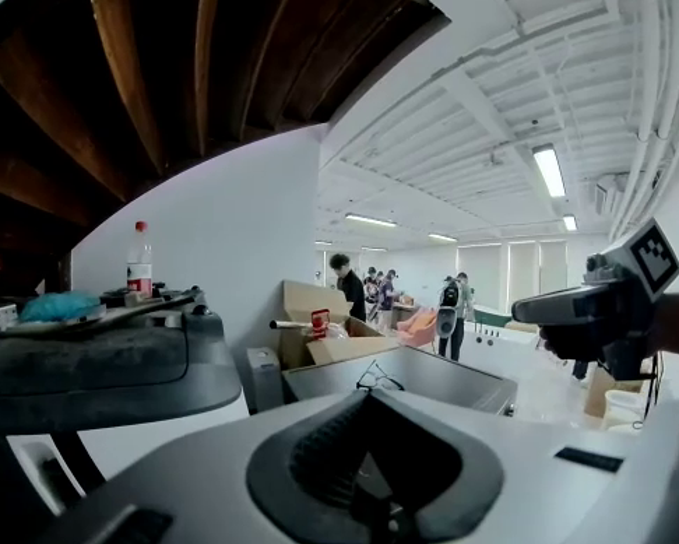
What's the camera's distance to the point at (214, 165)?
1.30 meters
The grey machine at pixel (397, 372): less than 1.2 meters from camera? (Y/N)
Y
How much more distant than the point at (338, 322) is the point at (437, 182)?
1.21 meters
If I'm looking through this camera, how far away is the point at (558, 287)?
3.81 meters
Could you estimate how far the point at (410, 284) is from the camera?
5.75 meters
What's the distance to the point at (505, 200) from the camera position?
3.02 meters
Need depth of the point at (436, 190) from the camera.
3.19 meters
